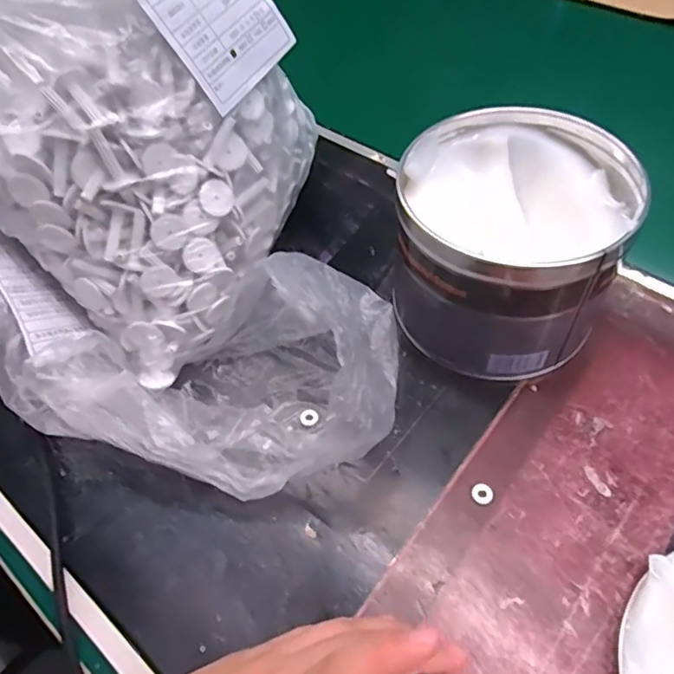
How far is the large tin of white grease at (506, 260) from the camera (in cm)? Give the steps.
Edges: (517, 106), (517, 381)
Actual size ≈ 16.4 cm
Size in the image = 381 - 106 = 275 px
Focal length ≈ 560 px
Distance = focal length * actual size / size in the image = 560 * 16.4 / 275 = 33.4 cm
